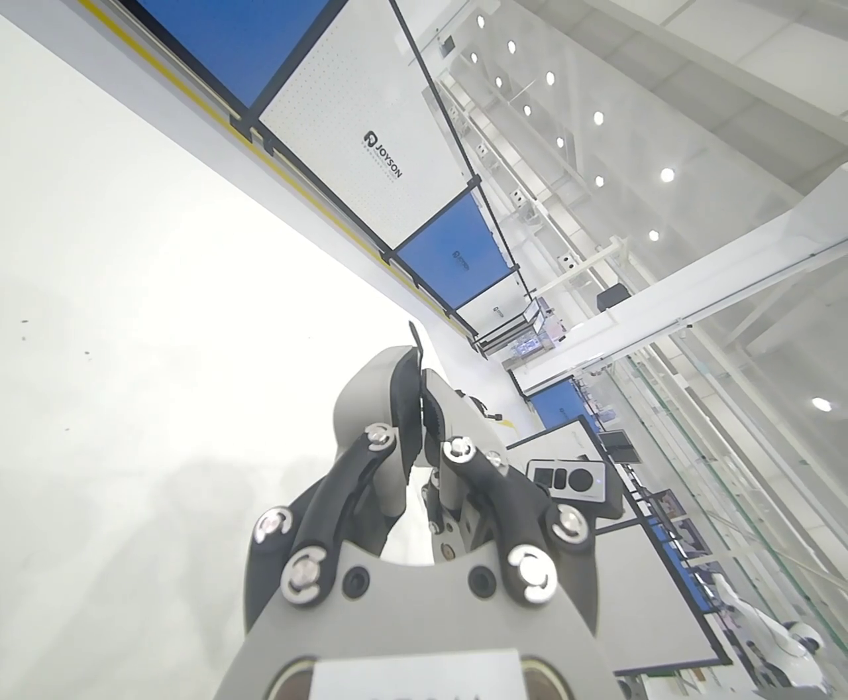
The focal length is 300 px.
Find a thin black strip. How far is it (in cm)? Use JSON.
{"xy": [475, 181], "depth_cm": 223.1}
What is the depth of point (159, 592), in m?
0.154
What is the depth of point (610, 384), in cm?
447.6
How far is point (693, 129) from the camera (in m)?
2.891
